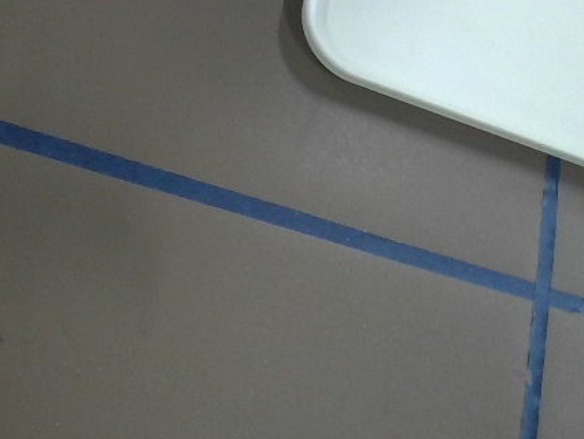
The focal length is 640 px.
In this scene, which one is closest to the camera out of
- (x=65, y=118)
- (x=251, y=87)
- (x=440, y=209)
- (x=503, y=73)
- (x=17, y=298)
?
(x=17, y=298)

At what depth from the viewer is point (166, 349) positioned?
270 millimetres

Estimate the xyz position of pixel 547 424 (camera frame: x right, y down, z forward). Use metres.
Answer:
(0.129, 0.104, 0.330)

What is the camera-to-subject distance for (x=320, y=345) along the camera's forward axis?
295 mm

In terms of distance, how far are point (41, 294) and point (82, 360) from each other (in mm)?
32

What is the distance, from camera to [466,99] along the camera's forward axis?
342 millimetres

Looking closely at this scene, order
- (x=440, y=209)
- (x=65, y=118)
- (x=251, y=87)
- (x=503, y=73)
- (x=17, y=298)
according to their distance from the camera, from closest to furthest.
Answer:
(x=17, y=298)
(x=65, y=118)
(x=251, y=87)
(x=440, y=209)
(x=503, y=73)

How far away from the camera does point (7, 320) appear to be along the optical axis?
0.250 meters

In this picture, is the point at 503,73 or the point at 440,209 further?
the point at 503,73

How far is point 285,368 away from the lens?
28.7 cm

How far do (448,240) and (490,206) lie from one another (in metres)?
0.032

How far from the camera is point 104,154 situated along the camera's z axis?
0.906ft

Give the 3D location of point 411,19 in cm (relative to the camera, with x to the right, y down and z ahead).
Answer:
(6.3, -10.5, 34.2)

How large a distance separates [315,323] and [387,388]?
0.047m

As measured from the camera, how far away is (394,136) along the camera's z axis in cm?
32.9

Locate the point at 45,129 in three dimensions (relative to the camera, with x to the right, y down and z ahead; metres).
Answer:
(-0.106, -0.039, 0.270)

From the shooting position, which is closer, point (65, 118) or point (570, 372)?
point (65, 118)

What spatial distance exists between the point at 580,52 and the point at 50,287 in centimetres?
31.6

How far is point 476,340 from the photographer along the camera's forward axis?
1.064 ft

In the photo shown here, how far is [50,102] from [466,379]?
23.5 cm

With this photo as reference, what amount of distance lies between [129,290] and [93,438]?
0.062 meters

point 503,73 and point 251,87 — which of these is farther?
point 503,73

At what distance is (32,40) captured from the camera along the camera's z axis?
27.5 cm
